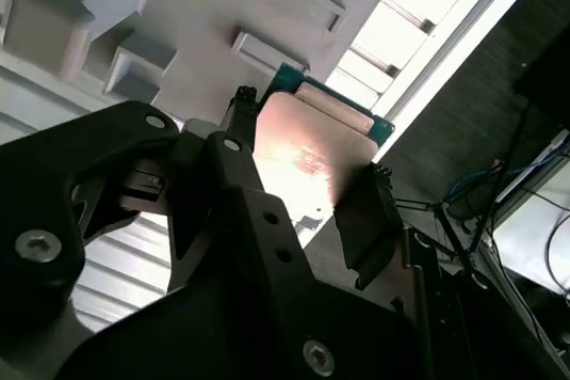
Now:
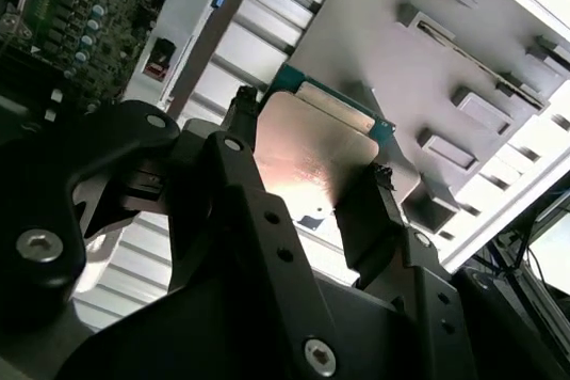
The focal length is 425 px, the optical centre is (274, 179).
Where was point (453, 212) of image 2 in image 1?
hidden
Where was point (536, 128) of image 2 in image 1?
[385, 29]
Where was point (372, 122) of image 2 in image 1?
moved
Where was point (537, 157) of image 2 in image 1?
[396, 72]
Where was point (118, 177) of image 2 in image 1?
on the gripper
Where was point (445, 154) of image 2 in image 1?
[264, 61]
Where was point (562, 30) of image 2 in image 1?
out of view
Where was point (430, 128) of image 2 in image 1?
[243, 27]
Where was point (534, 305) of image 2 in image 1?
hidden
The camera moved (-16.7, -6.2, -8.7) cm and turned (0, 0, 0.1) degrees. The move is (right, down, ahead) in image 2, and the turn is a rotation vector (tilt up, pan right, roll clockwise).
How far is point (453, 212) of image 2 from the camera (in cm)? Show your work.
Same point in image 1: hidden, so can't triangulate
Depth ≈ 39.5 cm
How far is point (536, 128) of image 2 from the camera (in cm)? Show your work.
Same point in image 1: (385, 29)
Lens distortion: small
Corrected for the turn = (385, 29) rotated by (0, 0, -0.1) degrees = (385, 29)
Shift in x = 385 - 536 = -151 px
Pixels from centre = 385 - 274 = 111 px
Depth = (focal length × move right - pixels from centre × move ahead) / shift = (425 × (-16.7) - 111 × (-8.7)) / (-151) = (-7097.5 - (-965.7)) / (-151) = -6131.8 / (-151) = 40.6 cm
